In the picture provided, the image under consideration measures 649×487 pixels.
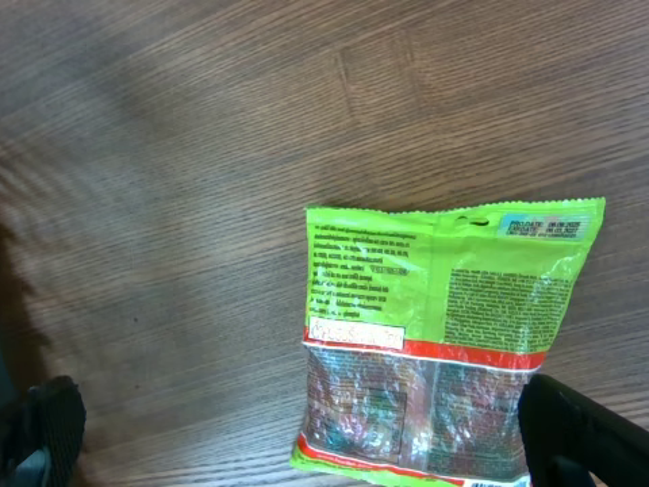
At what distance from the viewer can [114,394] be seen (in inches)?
11.03

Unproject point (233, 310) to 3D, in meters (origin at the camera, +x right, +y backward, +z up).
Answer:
(-0.056, -0.265, -0.041)

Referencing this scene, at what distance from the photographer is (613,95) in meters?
0.231

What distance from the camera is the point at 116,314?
273 mm

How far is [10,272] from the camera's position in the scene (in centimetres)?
27.6

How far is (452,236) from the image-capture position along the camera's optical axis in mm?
222

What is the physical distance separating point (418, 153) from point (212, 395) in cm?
19.2

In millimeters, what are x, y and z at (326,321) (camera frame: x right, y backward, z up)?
(1, -232, -41)

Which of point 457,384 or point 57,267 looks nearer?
point 457,384

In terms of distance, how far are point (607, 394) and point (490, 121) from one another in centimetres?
16.6

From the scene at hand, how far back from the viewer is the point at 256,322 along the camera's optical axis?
26.5cm

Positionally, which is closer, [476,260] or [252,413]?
[476,260]

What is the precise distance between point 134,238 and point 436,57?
20.4 cm

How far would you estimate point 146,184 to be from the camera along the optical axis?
0.261m

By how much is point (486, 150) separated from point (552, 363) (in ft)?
0.409

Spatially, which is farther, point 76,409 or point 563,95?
point 563,95

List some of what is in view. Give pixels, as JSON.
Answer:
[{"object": "green plastic-film snack packet", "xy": [452, 272]}]

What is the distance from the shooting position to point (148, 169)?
26.0cm
